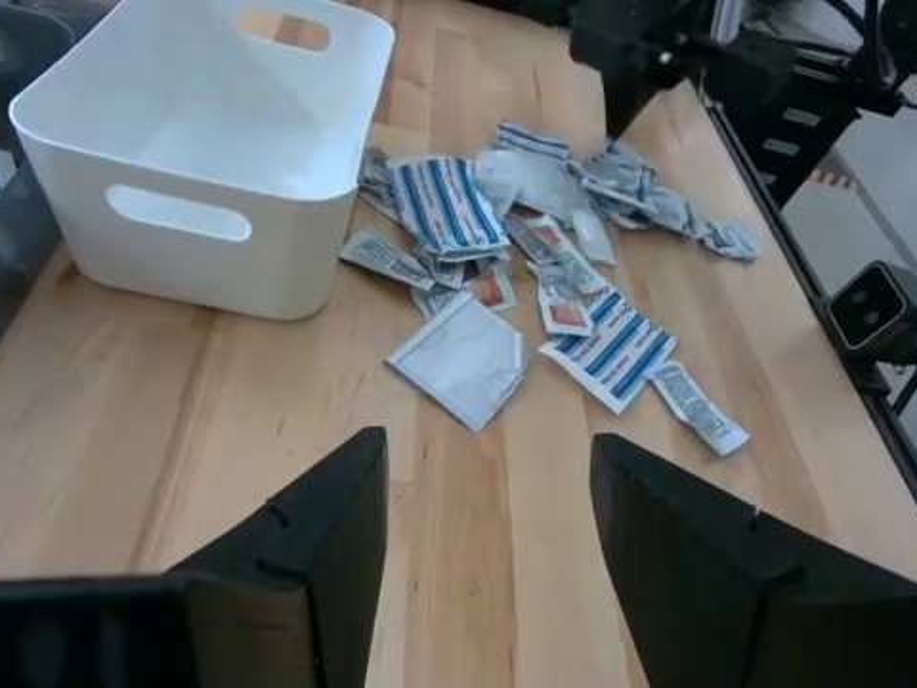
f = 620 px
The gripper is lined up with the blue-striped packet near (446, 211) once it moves 0.8 cm left and 0.9 cm up.
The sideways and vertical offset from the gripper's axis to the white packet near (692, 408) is 12.3 cm right and 8.5 cm down.
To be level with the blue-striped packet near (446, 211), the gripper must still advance 26.9 cm.
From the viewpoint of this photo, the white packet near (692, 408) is 32.8 cm away.
